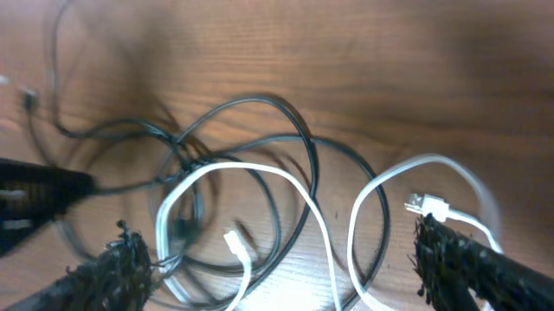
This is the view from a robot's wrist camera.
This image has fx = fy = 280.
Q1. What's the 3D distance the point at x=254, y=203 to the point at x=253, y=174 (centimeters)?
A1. 2.6 cm.

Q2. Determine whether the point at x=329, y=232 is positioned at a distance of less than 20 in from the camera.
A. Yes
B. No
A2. A.

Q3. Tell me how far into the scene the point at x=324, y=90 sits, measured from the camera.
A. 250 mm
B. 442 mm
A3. A.

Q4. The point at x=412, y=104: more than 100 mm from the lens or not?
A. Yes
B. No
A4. A.

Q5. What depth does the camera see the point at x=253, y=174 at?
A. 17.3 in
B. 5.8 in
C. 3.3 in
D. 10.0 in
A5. D.

